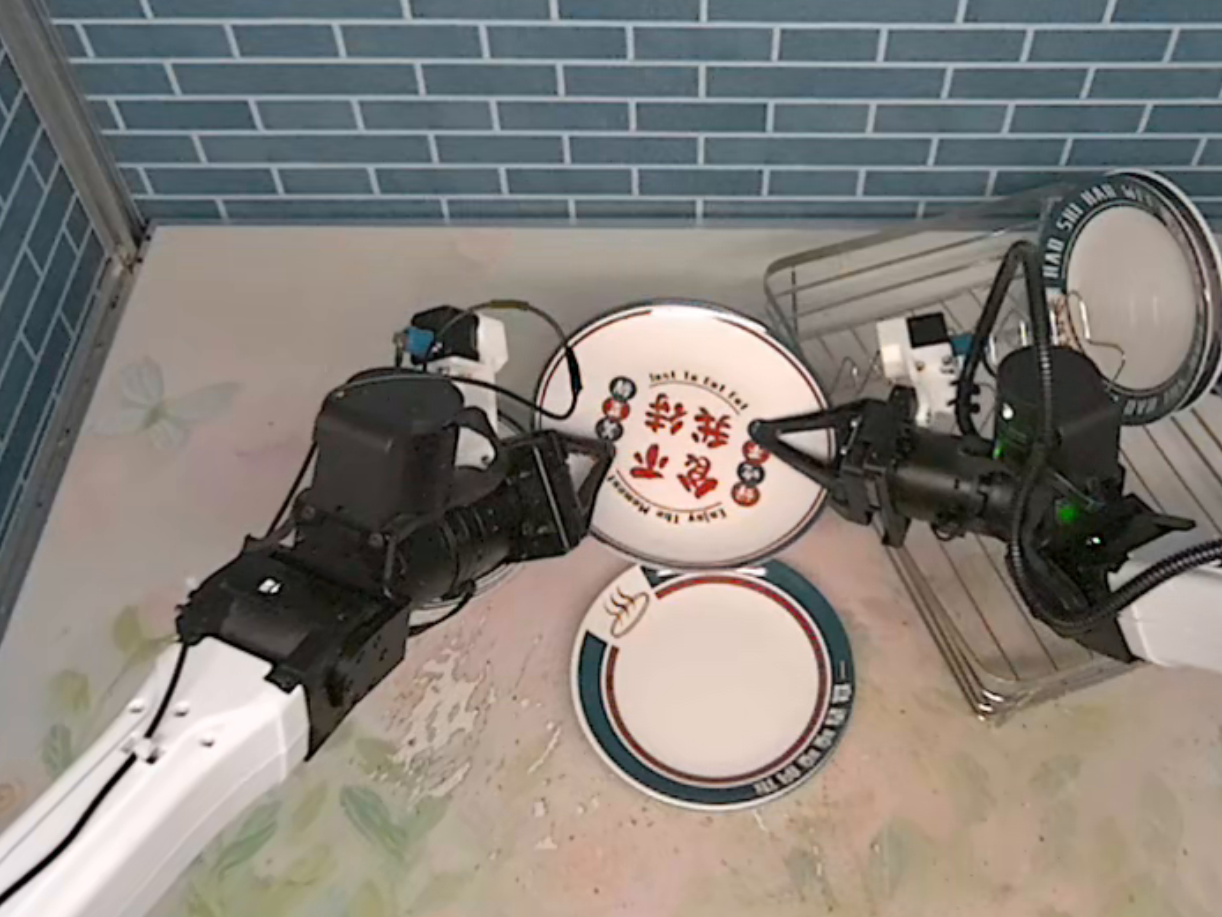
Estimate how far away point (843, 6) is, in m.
1.080
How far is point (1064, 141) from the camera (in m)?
1.204
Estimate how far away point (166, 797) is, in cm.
49.2
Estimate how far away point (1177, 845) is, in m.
0.872
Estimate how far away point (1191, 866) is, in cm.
86.6
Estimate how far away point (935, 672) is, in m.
0.948
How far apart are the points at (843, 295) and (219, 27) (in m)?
0.576
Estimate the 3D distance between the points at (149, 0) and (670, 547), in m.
0.670
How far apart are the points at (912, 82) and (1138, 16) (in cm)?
19.3
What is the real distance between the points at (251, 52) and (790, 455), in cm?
62.6
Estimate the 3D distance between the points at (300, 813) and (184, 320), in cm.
48.6
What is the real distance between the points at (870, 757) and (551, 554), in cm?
33.6
